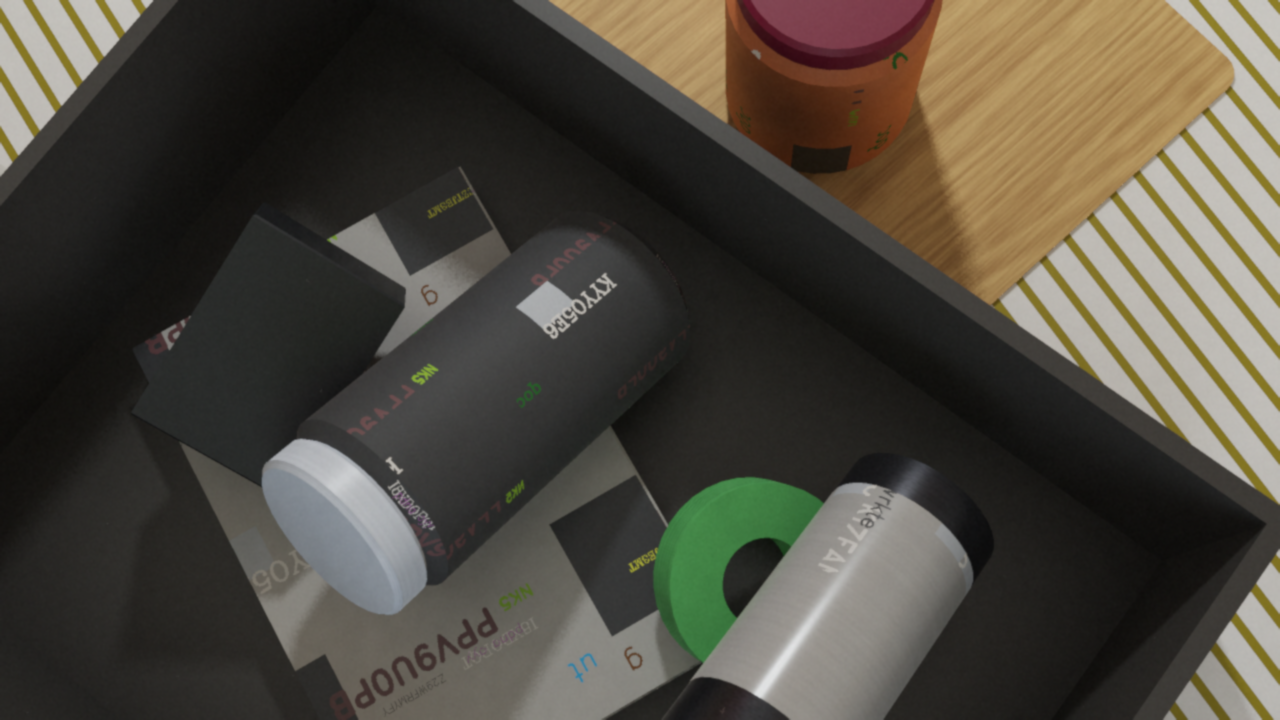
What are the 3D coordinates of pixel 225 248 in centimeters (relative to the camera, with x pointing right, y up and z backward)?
(-16.9, 4.5, -63.3)

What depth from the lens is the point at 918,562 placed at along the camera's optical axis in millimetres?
500

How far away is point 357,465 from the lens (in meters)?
0.493

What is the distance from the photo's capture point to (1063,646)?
0.580m

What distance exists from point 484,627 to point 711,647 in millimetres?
87

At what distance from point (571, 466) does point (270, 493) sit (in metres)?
0.117

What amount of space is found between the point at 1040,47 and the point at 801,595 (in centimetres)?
27.3

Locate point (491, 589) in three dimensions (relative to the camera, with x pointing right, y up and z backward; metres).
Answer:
(-0.055, -0.085, -0.574)

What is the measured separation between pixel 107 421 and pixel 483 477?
19.7cm

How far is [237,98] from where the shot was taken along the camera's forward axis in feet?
1.979

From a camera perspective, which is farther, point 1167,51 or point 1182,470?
point 1167,51

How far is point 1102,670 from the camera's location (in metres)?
0.549

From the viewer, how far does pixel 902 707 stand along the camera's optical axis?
1.896ft

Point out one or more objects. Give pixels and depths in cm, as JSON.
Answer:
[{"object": "jar", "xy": [477, 410], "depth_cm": 50.8}]

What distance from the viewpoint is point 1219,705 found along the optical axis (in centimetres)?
57.6

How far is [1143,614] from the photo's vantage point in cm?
54.9

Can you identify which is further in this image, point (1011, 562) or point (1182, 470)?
point (1011, 562)
